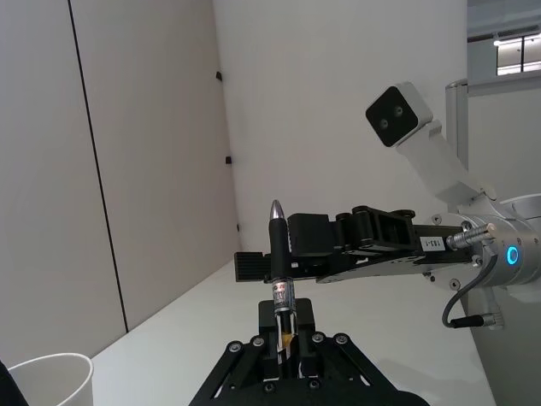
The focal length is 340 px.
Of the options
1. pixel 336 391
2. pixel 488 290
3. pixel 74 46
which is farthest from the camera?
pixel 74 46

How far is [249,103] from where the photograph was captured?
0.791 m

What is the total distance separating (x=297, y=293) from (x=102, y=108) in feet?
1.525

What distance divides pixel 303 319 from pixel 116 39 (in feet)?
1.728

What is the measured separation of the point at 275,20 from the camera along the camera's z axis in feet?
2.375

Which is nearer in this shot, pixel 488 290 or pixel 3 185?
pixel 488 290

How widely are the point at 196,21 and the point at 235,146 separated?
285 millimetres

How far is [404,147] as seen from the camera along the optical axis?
0.302m

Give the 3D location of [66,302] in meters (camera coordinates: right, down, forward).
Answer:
(-0.270, 0.131, 0.444)

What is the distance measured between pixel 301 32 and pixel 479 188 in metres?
0.569

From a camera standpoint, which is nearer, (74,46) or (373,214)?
(373,214)

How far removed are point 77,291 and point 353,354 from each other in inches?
17.04

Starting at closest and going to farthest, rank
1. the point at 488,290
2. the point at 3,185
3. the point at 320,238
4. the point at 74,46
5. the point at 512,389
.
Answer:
the point at 320,238 → the point at 488,290 → the point at 3,185 → the point at 74,46 → the point at 512,389

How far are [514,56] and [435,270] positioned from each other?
3.008 meters

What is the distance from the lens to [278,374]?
16.0 cm

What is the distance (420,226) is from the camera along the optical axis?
0.219 meters

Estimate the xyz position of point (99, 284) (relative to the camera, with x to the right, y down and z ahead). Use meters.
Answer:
(-0.250, 0.119, 0.492)

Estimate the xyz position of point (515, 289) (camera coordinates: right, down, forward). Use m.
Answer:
(0.217, 0.076, 0.294)

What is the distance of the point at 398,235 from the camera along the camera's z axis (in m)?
0.179

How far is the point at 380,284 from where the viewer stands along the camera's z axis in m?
0.669

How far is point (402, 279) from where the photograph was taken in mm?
682

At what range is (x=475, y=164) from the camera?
713 millimetres
